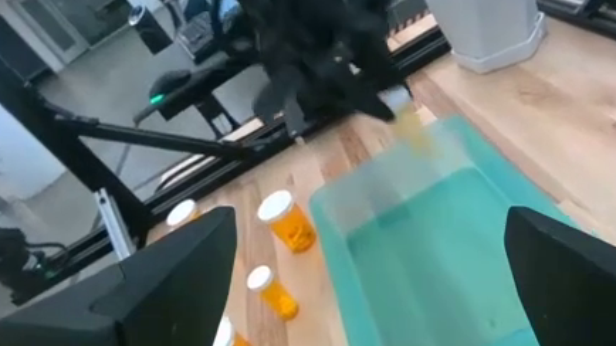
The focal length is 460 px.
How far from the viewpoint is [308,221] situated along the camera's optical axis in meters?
0.570

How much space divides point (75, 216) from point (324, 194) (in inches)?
125.77

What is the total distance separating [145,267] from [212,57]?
49.00 inches

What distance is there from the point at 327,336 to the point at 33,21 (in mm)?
4945

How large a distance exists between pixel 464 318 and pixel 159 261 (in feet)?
1.194

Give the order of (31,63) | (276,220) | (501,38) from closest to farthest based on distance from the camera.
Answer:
(276,220)
(501,38)
(31,63)

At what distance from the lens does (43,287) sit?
0.875m

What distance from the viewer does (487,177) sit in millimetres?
488

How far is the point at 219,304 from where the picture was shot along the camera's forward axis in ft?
0.325

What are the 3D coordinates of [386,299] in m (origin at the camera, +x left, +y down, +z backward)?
(-0.076, 0.121, -0.446)

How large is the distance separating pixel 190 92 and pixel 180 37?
12.39 inches

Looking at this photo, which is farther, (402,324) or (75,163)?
(75,163)

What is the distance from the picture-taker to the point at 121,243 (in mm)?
746

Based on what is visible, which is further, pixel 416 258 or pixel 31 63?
pixel 31 63

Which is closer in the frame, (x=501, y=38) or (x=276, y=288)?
(x=276, y=288)

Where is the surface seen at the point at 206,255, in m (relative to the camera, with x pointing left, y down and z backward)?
(0.019, 0.016, -0.090)

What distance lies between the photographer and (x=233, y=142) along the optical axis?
798mm

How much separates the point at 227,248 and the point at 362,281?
397 mm

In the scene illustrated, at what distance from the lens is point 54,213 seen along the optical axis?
3.519m

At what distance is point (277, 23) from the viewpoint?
384 mm

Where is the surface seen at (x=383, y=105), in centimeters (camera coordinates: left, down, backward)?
(-6.7, -5.9, -40.3)

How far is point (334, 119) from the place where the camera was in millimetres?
766

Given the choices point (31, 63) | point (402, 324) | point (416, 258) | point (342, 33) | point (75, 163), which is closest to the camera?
point (342, 33)
